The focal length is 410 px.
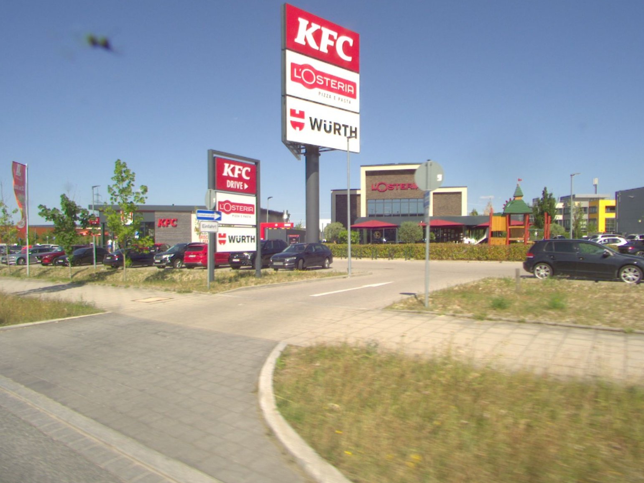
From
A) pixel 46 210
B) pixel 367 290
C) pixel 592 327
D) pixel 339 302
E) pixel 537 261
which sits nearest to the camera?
pixel 592 327

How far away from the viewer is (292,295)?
10864 mm

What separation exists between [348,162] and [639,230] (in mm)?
45389

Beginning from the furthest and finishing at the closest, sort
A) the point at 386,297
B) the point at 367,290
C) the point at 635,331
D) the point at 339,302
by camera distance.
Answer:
the point at 367,290
the point at 386,297
the point at 339,302
the point at 635,331

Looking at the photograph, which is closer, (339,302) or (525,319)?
(525,319)

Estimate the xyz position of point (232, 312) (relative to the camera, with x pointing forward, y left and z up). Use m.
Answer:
(8.73, 1.92, -1.45)

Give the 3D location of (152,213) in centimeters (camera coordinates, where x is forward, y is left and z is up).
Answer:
(5619, 2319, 365)

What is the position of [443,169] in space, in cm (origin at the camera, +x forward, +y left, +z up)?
(841, -248, 142)

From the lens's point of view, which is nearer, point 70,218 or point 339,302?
point 339,302

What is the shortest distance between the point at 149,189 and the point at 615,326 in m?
20.0

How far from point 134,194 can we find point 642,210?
5251 centimetres

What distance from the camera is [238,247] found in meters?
15.1

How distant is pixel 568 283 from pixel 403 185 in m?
33.0

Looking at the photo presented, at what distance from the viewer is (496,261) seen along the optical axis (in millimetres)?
26720

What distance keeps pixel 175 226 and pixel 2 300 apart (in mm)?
47071

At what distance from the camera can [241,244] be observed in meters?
15.2

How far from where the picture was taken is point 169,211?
2191 inches

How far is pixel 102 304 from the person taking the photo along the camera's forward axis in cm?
1018

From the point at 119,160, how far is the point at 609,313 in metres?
21.1

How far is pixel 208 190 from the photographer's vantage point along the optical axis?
14.2 metres

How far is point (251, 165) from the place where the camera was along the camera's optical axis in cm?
1559

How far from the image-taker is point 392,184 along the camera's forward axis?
46419 millimetres

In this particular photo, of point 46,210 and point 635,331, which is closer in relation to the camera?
point 635,331
